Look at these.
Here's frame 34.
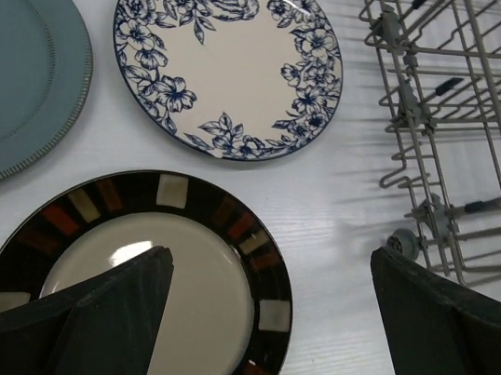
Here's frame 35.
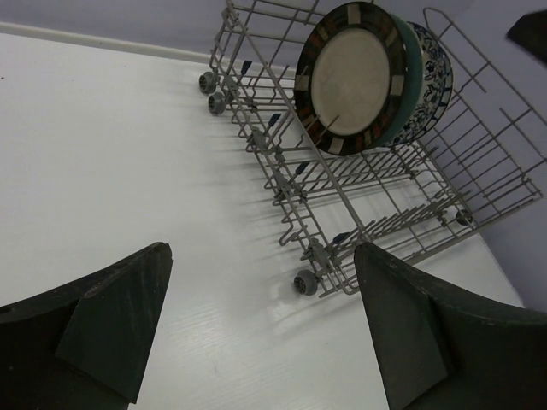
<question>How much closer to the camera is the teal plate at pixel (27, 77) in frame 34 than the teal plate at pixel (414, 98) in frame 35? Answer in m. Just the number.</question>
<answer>0.201</answer>
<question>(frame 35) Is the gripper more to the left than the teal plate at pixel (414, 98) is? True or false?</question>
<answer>true</answer>
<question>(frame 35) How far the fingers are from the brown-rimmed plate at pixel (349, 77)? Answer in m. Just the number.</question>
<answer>0.449</answer>
